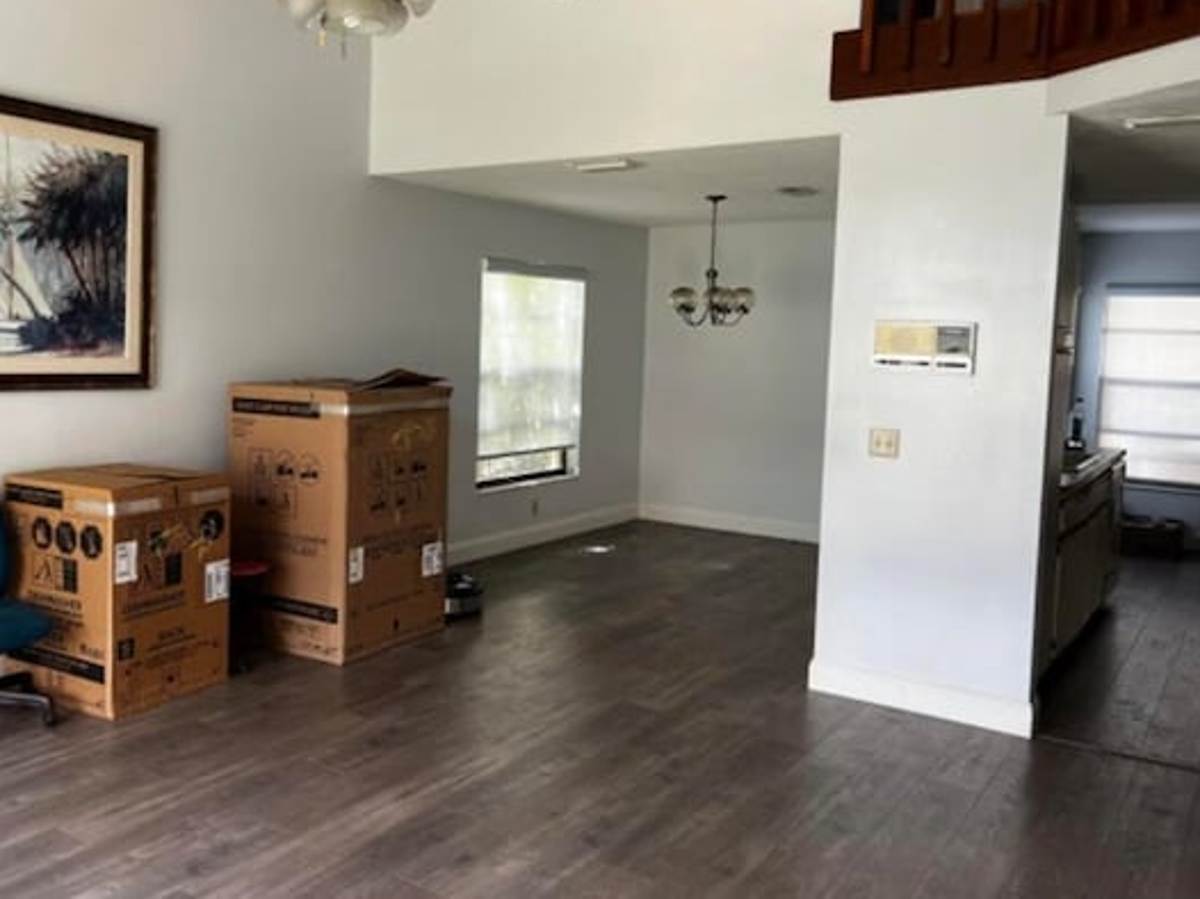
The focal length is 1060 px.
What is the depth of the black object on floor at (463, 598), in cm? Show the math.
Endpoints: (460, 571), (460, 618)
True span ≈ 24.9 cm
Span in the image = 618 − 571 = 47 px
Depth = focal length × true span / span in the image = 1060 × 24.9 / 47 = 561.6 cm
